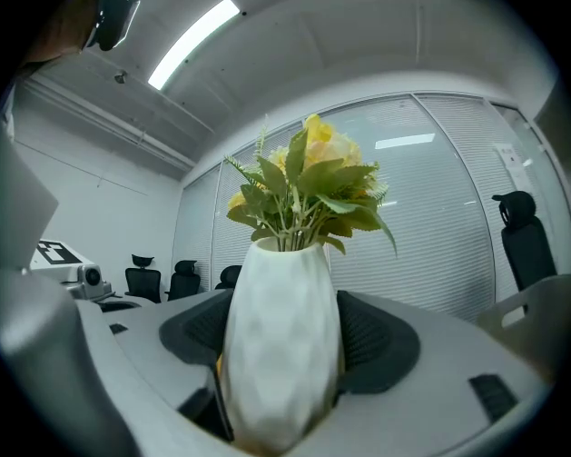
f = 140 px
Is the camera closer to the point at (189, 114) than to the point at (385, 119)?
no
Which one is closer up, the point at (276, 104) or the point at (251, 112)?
the point at (276, 104)
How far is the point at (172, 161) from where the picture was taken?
1.73 m
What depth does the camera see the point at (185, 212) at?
1.74 m
